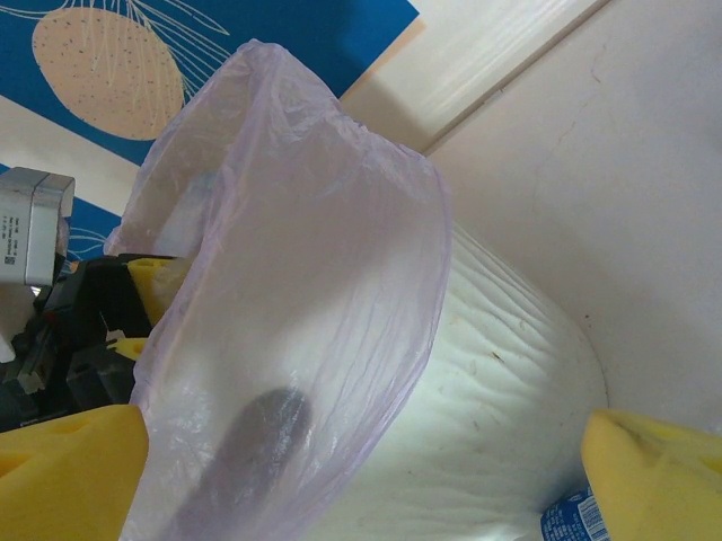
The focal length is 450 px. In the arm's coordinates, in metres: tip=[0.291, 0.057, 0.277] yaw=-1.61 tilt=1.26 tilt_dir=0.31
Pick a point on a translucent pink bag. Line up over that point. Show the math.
Translucent pink bag: at (284, 355)
Spot straight below the gripper: right of the image
Error right in the image ≈ -0.033 m
Error up in the image ≈ 0.029 m
Image right, in the arm's axes = (cos(yaw), sin(yaw)) = (cos(-1.61), sin(-1.61)) = (-0.039, -0.999)
Image up, in the arm's axes = (-sin(yaw), cos(yaw)) = (0.999, -0.039)
Move = error right × image right + error up × image up = -0.033 × (-0.039, -0.999) + 0.029 × (0.999, -0.039) = (0.030, 0.032) m
Target = tip + move = (0.291, 0.057) + (0.030, 0.032) = (0.321, 0.089) m
Length of the move = √(0.030² + 0.032²) = 0.044 m
Lined up before the move (within 0.02 m)? 0.044 ≥ 0.02, so no
